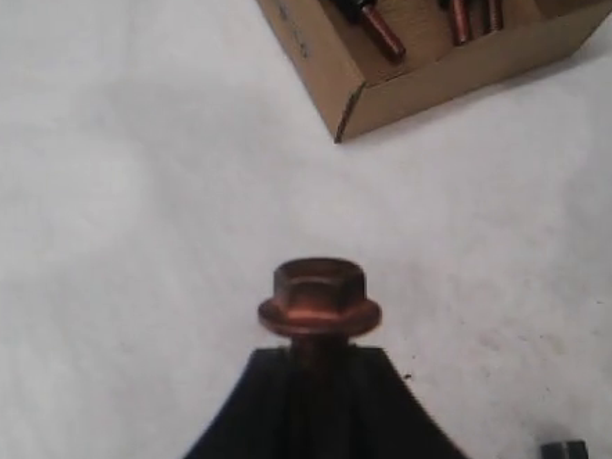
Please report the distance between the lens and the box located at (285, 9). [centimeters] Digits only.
32.5
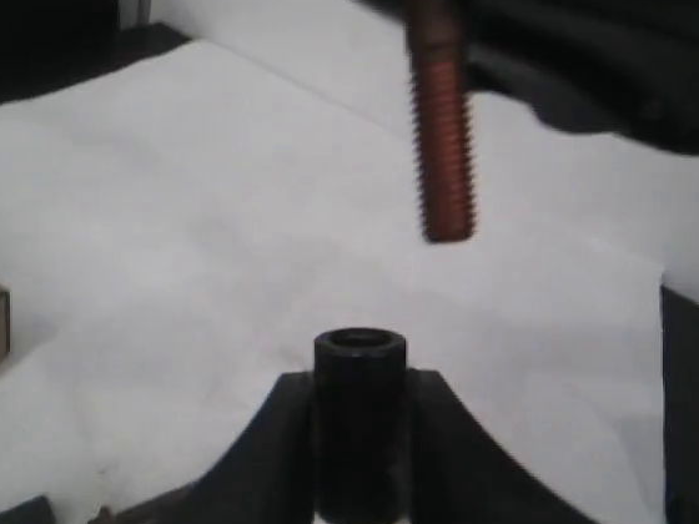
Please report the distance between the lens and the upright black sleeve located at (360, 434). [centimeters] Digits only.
10.4
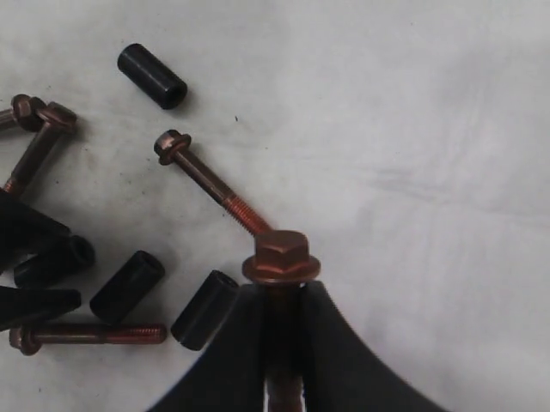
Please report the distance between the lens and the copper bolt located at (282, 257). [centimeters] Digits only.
10.0
